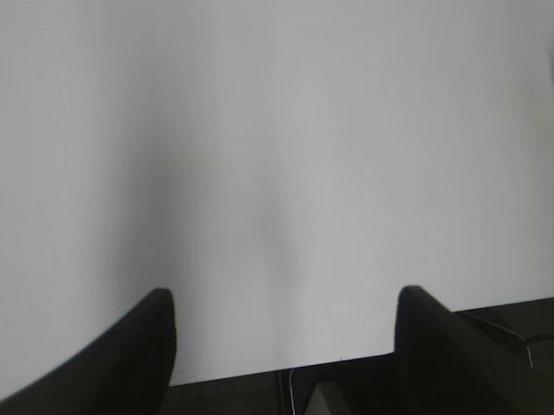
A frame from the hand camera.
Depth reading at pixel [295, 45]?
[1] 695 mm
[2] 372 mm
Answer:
[2] 372 mm
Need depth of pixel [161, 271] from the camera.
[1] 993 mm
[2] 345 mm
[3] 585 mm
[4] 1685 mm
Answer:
[2] 345 mm
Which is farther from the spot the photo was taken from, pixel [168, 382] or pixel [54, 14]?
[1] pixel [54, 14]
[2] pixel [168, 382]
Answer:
[1] pixel [54, 14]
